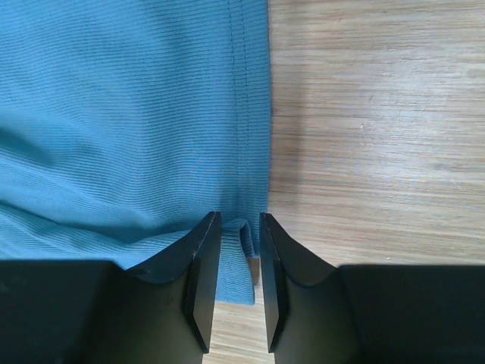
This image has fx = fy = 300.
Please find the distance between the ribbed teal cloth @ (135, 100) and the gripper's fingertips. (Unit: cm) Just the number.
8
